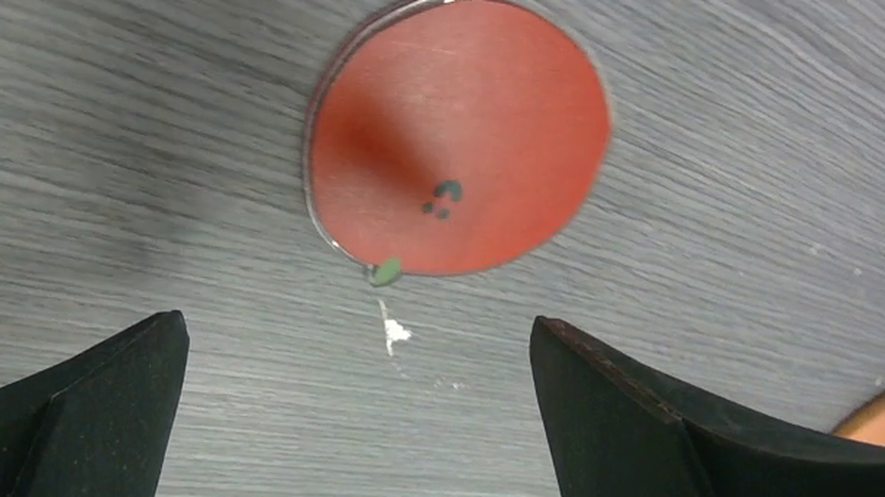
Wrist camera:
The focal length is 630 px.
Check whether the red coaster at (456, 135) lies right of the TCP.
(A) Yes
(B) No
(A)

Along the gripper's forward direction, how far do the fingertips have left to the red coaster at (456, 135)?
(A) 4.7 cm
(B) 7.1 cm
(A)

